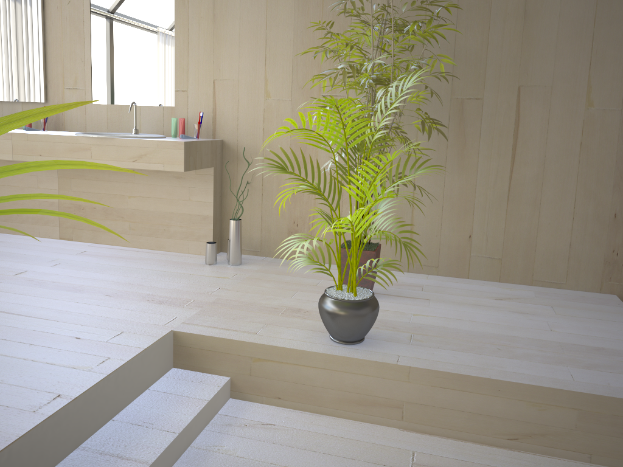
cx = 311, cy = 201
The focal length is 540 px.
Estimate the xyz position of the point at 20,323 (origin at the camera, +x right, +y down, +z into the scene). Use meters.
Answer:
(-1.26, 0.53, 2.33)

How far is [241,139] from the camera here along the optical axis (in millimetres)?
3576

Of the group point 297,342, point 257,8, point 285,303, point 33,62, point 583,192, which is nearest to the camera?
point 297,342

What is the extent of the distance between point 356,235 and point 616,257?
184 centimetres

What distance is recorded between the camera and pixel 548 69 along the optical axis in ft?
9.96

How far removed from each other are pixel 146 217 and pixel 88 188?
487mm

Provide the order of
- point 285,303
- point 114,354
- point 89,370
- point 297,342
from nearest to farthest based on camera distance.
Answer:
point 89,370
point 114,354
point 297,342
point 285,303

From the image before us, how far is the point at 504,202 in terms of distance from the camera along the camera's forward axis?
3192mm

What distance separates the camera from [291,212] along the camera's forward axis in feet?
11.6

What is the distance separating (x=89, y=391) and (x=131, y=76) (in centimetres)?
250

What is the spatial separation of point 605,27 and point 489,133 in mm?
816

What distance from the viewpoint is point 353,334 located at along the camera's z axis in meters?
2.20

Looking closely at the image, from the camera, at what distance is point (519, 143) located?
10.3 ft

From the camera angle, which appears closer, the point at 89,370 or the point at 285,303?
the point at 89,370

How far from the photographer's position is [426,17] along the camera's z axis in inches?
125

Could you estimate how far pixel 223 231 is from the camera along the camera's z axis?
370 centimetres

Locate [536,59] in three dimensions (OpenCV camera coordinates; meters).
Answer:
(1.28, -0.80, 3.05)

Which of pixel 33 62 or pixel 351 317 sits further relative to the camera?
pixel 33 62

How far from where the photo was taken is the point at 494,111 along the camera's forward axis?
3140 mm

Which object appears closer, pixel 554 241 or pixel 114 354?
pixel 114 354

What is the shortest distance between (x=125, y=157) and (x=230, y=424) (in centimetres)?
178

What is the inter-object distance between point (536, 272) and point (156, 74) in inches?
109

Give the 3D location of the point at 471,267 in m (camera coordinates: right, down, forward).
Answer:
(0.98, 0.41, 3.29)
